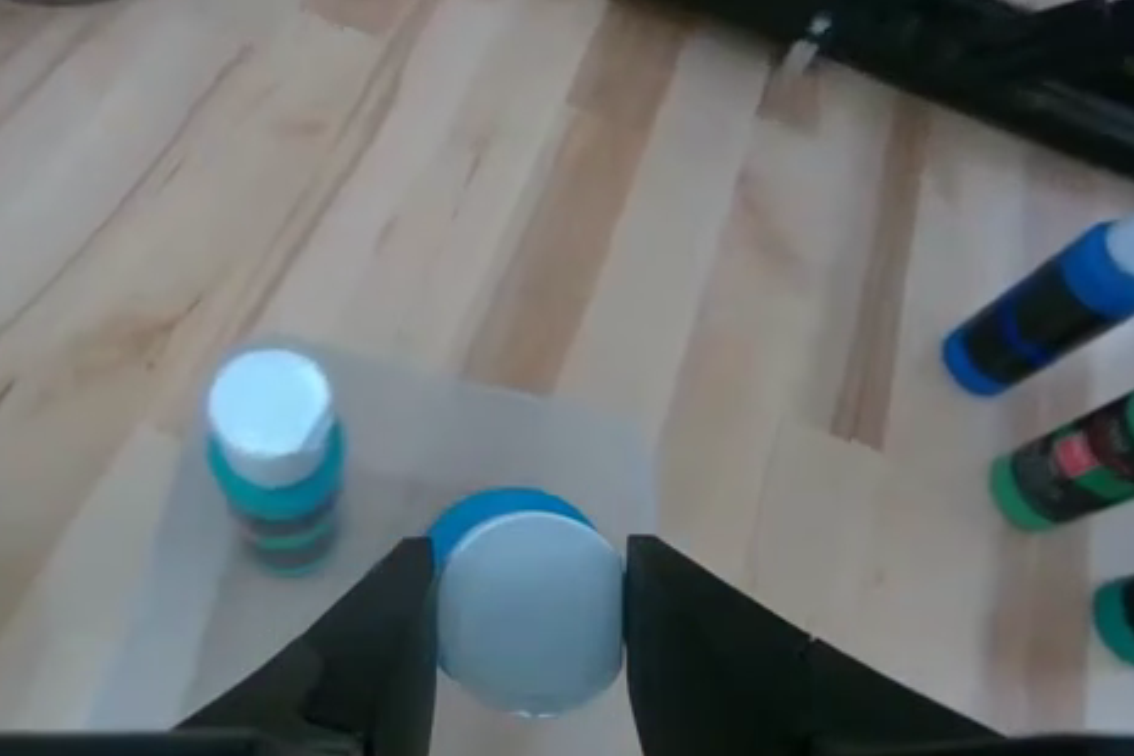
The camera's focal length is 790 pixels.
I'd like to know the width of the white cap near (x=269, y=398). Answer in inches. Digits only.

1.0

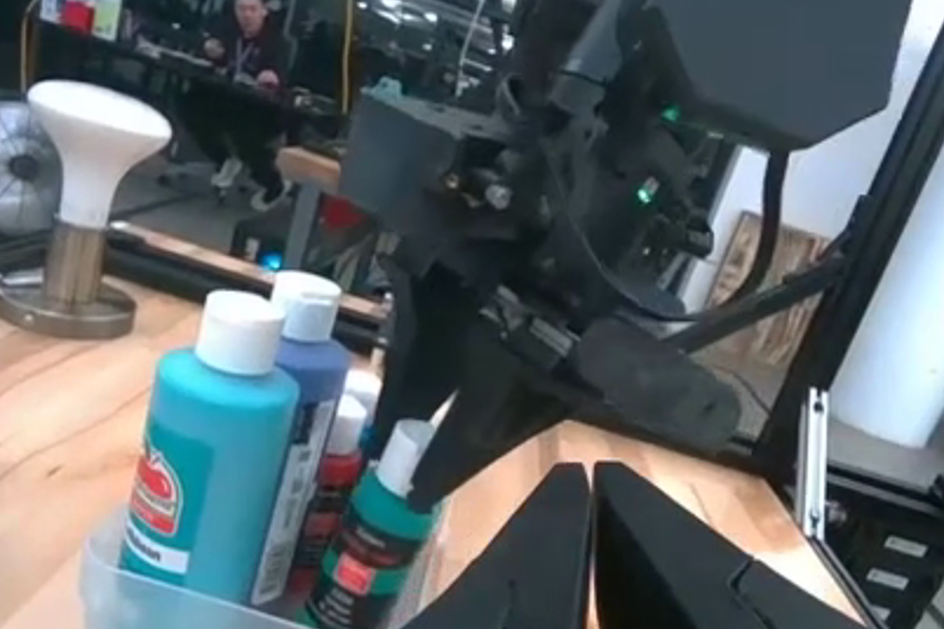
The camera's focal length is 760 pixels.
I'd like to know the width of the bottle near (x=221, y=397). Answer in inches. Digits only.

1.9

